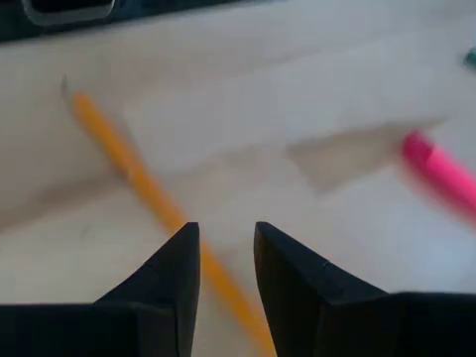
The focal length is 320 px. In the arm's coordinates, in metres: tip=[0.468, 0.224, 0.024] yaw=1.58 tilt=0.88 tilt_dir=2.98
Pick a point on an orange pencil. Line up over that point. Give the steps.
Orange pencil: at (141, 183)
Spot straight below the gripper: (208, 256)
Error right in the picture ~ -0.031 m
Error up in the picture ~ 0.029 m
Picture right, in the arm's axes = (cos(yaw), sin(yaw)) = (cos(1.58), sin(1.58)) = (-0.009, 1.000)
Picture up, in the arm's axes = (-sin(yaw), cos(yaw)) = (-1.000, -0.009)
Move = error right * picture right + error up * picture up = -0.031 * (-0.009, 1.000) + 0.029 * (-1.000, -0.009) = (-0.029, -0.031) m
Goal = tip + move = (0.468, 0.224) + (-0.029, -0.031) = (0.439, 0.193) m
Length of the move = sqrt((-0.029)**2 + (-0.031)**2) = 0.042 m
Lined up before moving (within 0.02 m)? 0.042 >= 0.02, so no
